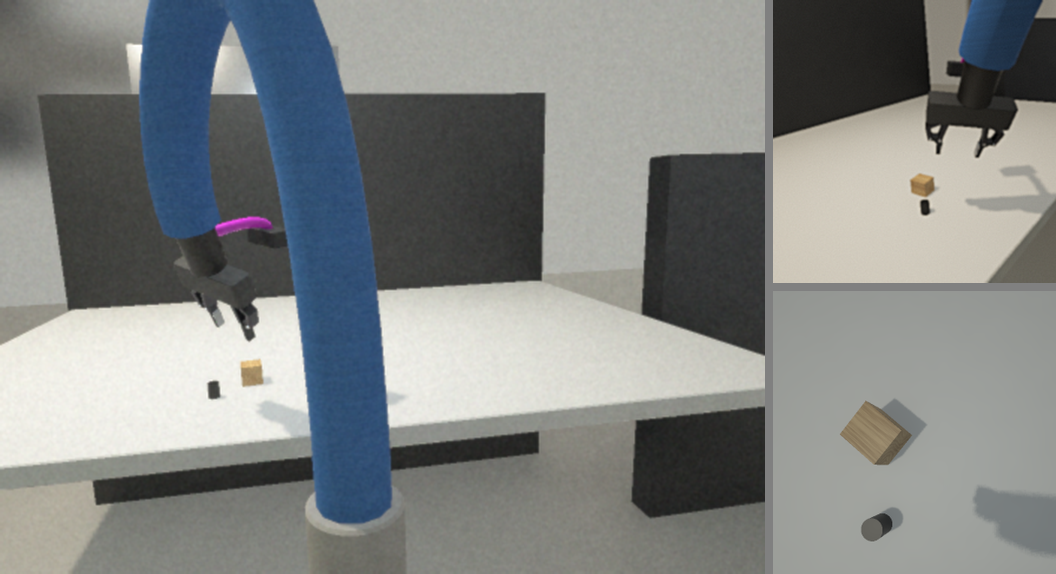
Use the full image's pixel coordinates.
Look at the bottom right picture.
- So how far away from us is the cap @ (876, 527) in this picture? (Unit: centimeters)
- 21.0 centimeters.
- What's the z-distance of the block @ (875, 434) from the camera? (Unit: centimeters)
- 21.1 centimeters.
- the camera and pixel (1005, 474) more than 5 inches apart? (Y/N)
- Y.
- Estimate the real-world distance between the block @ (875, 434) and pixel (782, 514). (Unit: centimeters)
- 12.8 centimeters.
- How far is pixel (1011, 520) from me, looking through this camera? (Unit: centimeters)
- 20.7 centimeters.
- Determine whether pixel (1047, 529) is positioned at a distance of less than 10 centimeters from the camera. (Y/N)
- N.
